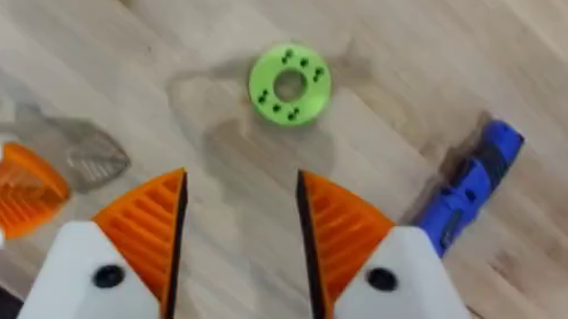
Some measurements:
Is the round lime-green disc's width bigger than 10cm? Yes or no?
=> no
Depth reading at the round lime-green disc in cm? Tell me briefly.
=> Depth: 45.6cm.
